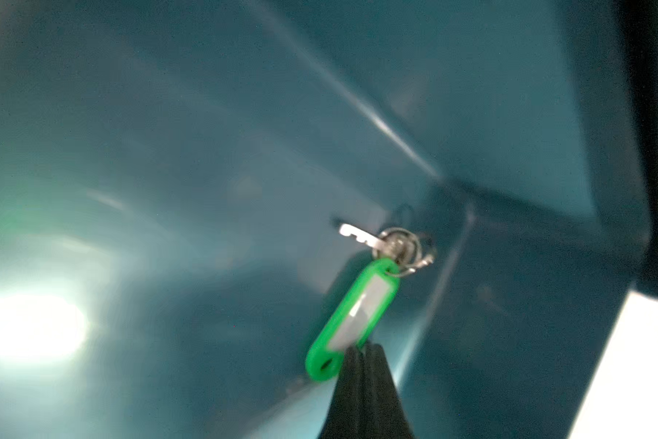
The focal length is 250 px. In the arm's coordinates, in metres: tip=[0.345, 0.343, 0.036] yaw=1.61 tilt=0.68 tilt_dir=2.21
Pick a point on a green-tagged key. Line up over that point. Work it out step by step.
Green-tagged key: at (350, 315)
Spot straight below the gripper: (339, 347)
Error right in the image ≈ 0.005 m
Error up in the image ≈ 0.012 m
Image right, in the arm's axes = (cos(yaw), sin(yaw)) = (cos(1.61), sin(1.61)) = (-0.039, 0.999)
Image up, in the arm's axes = (-sin(yaw), cos(yaw)) = (-0.999, -0.039)
Move = error right * image right + error up * image up = 0.005 * (-0.039, 0.999) + 0.012 * (-0.999, -0.039) = (-0.012, 0.005) m
New position = tip + move = (0.345, 0.343) + (-0.012, 0.005) = (0.333, 0.348) m
Distance to move = sqrt((-0.012)^2 + 0.005^2) = 0.013 m
Lined up already (within 0.02 m)? 0.013 < 0.02, so yes
